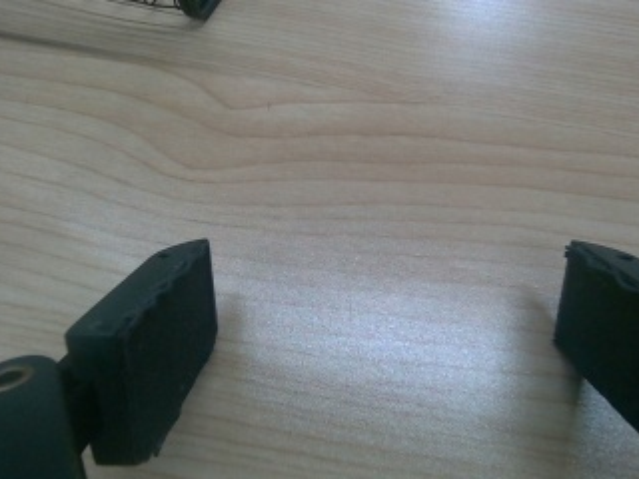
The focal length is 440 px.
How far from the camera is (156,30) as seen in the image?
161mm

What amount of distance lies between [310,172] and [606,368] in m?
0.09

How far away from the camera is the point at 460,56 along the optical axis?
5.75 inches

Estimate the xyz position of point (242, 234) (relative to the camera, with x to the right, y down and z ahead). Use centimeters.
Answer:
(-2.0, -0.1, 11.8)

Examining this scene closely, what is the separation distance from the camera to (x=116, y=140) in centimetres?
13.7

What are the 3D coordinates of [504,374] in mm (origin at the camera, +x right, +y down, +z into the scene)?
(42, 31, 97)

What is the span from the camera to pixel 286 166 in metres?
0.13

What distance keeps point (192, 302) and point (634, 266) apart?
3.07 inches

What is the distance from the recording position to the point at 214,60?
15.1cm

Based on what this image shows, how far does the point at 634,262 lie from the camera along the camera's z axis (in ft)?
0.24

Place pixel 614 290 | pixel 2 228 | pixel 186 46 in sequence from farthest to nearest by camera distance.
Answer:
1. pixel 186 46
2. pixel 2 228
3. pixel 614 290

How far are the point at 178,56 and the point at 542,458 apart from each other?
15.9 cm

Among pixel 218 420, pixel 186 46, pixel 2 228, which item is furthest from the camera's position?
pixel 186 46

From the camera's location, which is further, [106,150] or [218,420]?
[106,150]

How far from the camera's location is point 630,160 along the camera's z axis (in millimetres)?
122

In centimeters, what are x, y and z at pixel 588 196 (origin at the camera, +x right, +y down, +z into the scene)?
(7.6, -1.2, 11.7)

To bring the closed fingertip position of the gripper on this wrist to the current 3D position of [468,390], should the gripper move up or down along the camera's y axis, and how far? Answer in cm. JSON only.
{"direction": "down", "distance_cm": 2.8}

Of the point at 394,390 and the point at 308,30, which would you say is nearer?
the point at 394,390

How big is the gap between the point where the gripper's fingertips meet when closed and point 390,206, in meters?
0.02

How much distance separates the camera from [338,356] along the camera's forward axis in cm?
10.1

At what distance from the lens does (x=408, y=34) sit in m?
0.15

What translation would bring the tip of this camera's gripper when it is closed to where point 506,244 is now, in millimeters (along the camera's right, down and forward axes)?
(33, -5, 1)

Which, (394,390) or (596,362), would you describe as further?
(394,390)

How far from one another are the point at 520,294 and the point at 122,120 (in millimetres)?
128

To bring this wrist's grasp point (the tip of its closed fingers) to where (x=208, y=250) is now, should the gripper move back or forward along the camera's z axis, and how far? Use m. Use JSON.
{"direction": "back", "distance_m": 0.024}

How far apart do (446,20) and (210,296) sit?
0.435 feet

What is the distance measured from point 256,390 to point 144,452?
0.03 meters
